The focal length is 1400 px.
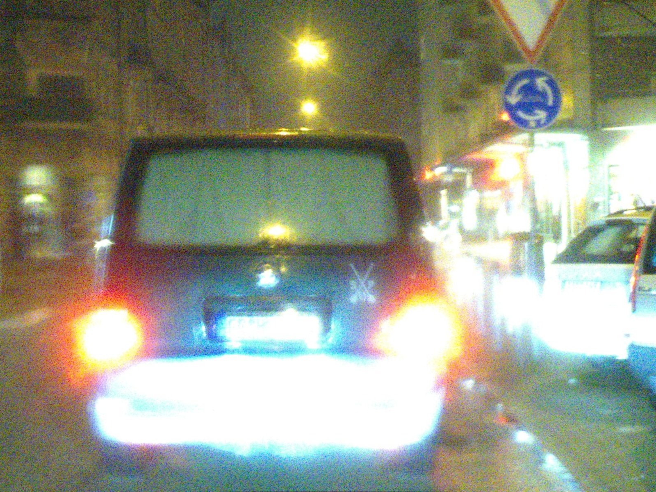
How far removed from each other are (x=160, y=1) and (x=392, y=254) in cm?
5783

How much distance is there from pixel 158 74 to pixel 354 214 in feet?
188

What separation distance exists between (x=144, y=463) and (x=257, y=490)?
70 centimetres

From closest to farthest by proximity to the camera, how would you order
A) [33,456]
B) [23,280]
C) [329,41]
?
[329,41], [33,456], [23,280]

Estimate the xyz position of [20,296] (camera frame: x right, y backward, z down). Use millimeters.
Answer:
(-4881, -22276, 796)

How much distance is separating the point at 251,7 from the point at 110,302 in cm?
163

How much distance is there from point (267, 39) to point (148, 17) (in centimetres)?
5928

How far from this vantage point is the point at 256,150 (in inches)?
279

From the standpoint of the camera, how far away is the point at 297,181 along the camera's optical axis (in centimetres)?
709

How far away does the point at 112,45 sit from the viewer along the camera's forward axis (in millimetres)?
54442

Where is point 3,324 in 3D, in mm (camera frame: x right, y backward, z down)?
(-4212, -18248, 1011)

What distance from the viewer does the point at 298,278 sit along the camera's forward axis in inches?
274

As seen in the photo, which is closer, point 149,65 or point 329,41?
point 329,41

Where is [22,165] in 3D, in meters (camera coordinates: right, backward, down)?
(-10.25, -47.09, -2.67)

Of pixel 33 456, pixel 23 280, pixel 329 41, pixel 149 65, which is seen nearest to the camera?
pixel 329 41

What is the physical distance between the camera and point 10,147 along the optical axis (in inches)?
1848

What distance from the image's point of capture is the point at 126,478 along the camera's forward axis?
6956 millimetres

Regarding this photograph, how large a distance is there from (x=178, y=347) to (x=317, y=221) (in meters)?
0.94

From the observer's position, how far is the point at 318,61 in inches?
269

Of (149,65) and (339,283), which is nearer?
(339,283)

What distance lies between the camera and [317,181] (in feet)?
23.3

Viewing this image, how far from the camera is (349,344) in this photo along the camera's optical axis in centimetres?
693

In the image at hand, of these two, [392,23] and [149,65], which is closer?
[392,23]
